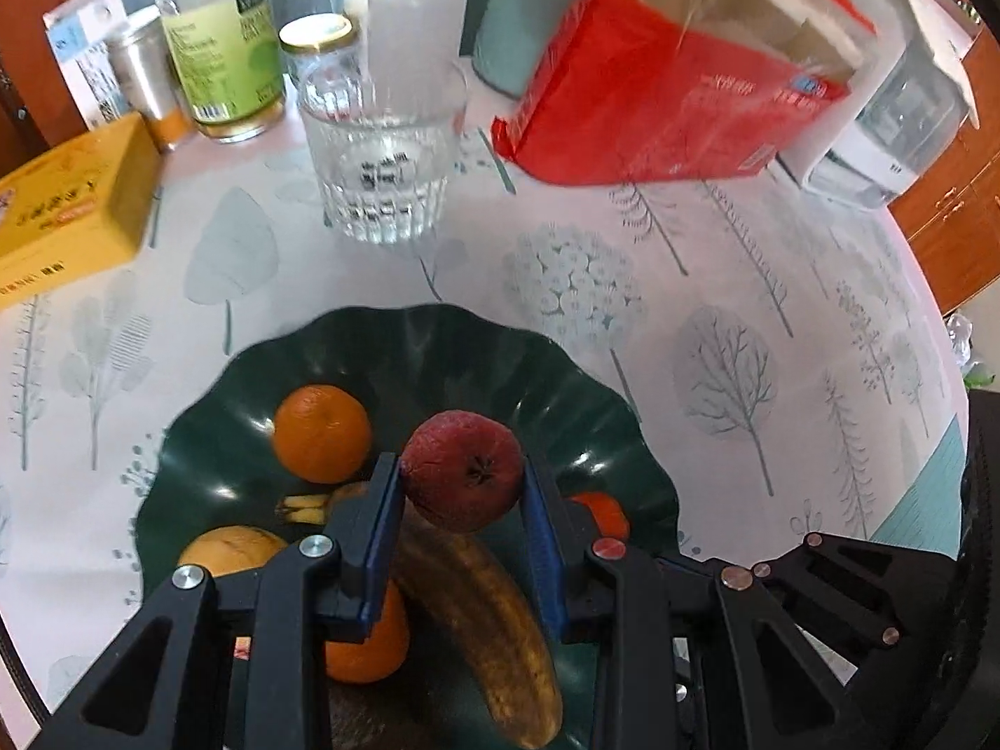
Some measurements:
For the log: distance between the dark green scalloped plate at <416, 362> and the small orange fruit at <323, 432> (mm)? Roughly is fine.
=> around 54 millimeters
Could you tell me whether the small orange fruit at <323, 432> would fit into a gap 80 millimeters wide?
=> yes
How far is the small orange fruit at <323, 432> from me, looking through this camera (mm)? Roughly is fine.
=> around 157 millimeters
